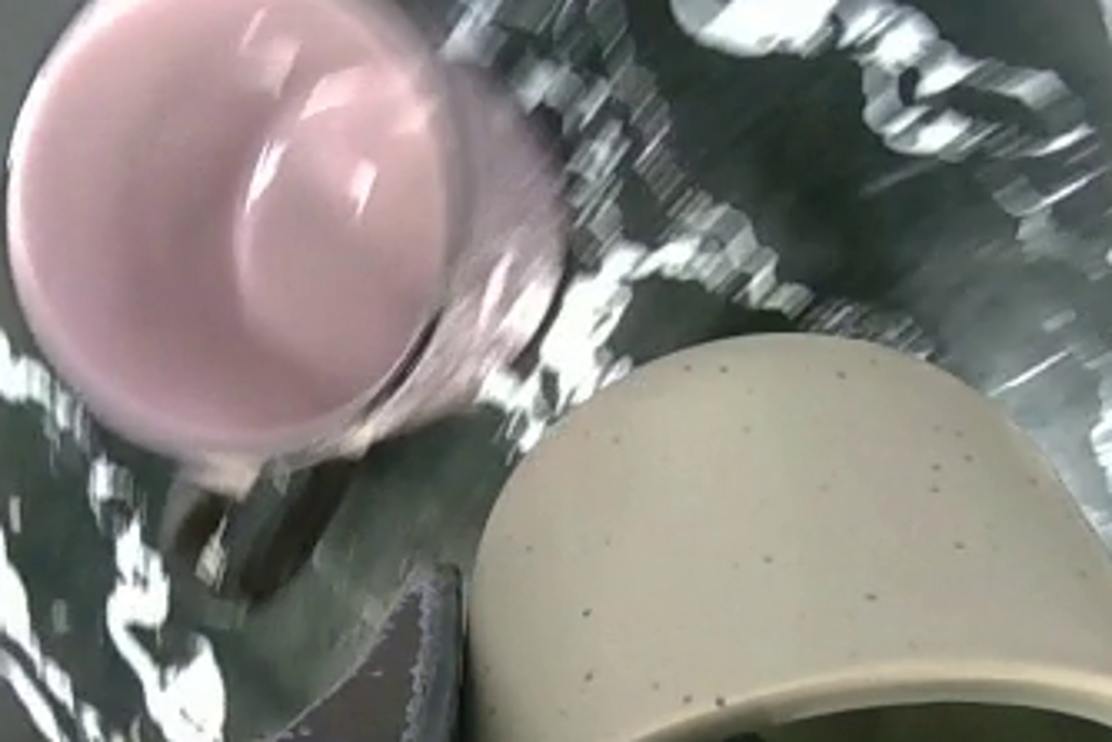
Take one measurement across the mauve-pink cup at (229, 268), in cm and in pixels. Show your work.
True size ~ 9.0 cm
Endpoints: (101, 421), (422, 38)
Size in pixels = sqrt((422 - 101)**2 + (421 - 38)**2) = 500 px
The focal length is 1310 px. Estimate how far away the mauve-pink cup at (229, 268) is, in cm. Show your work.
Distance from the camera = focal length * true size / size in pixels = 1310 * 9.0 / 500 = 23.6 cm
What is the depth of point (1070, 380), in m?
0.276
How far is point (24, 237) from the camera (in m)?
0.236
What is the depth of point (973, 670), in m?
0.088
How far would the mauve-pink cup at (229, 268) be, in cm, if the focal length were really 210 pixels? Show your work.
Distance from the camera = focal length * true size / size in pixels = 210 * 9.0 / 500 = 3.8 cm
